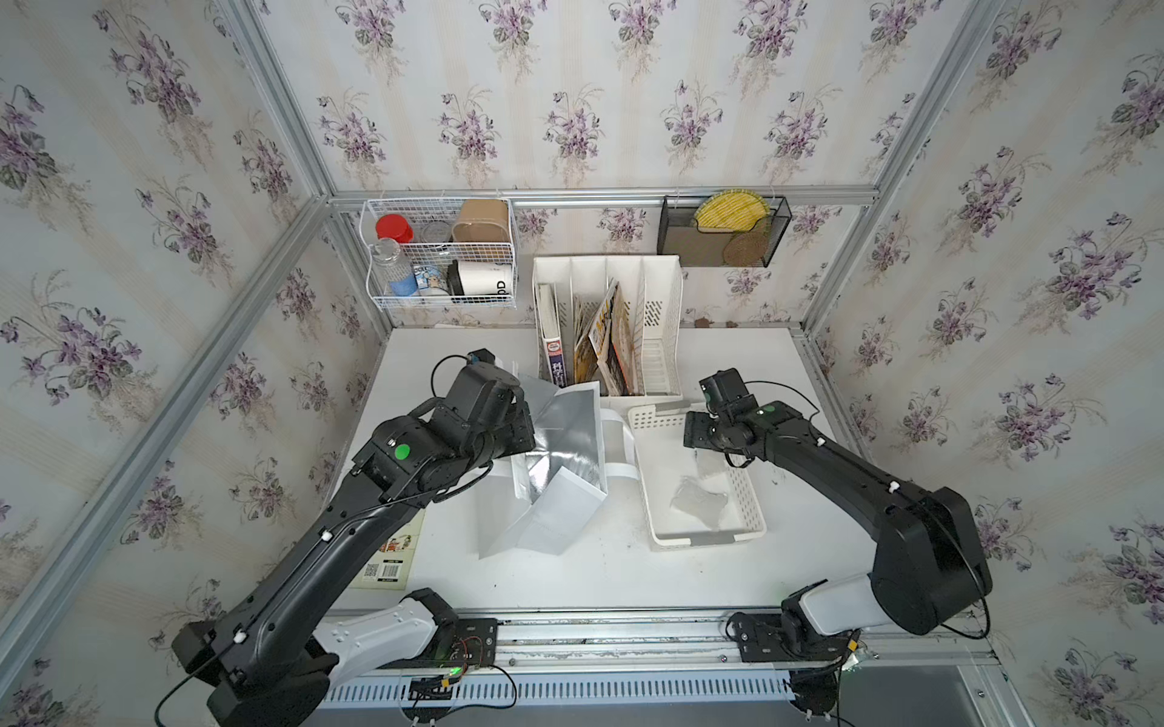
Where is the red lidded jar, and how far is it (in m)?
(394, 226), 0.931 m
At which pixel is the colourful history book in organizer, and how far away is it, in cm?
(621, 371), 95.5 cm
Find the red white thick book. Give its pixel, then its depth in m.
(553, 340), 0.864 m
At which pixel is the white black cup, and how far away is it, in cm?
(464, 277), 95.8 cm
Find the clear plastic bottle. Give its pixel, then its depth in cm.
(398, 274), 92.9 cm
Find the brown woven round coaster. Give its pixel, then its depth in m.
(748, 248), 0.983 m
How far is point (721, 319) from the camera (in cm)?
126.8
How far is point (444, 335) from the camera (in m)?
1.23
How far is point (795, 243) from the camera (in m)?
1.09
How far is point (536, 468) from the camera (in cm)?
95.1
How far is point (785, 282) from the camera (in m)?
1.17
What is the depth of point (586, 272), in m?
1.02
